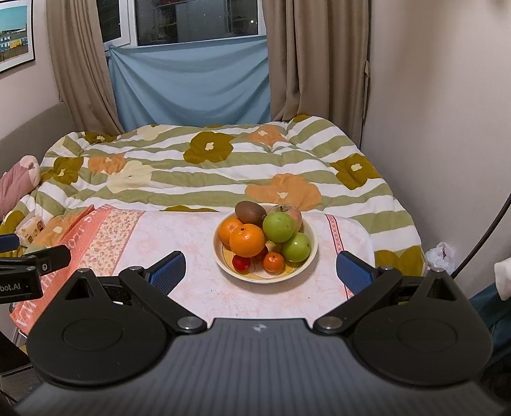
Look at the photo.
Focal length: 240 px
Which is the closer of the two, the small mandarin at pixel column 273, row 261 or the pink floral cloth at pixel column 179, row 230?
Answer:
the small mandarin
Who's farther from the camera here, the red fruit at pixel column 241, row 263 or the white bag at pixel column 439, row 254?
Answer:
the white bag
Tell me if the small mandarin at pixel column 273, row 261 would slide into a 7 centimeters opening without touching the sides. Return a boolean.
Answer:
true
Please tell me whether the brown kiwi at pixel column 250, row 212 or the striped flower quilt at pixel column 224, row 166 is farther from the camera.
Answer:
the striped flower quilt
